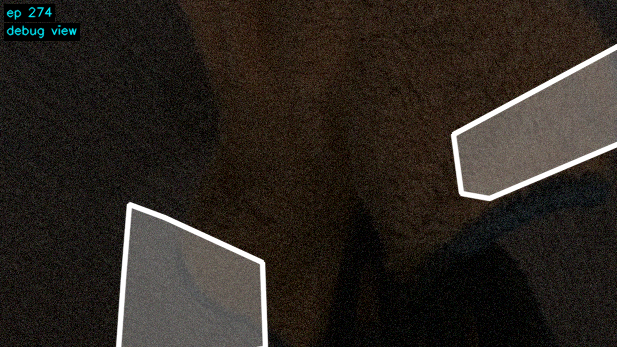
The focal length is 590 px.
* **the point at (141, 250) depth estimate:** 33.9 cm
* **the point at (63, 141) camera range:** 30.5 cm
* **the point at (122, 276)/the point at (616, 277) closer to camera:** the point at (122, 276)
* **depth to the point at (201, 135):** 31.2 cm
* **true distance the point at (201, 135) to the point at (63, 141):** 6.7 cm
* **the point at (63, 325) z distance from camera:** 35.7 cm
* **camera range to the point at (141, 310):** 35.8 cm
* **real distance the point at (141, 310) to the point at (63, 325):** 4.6 cm
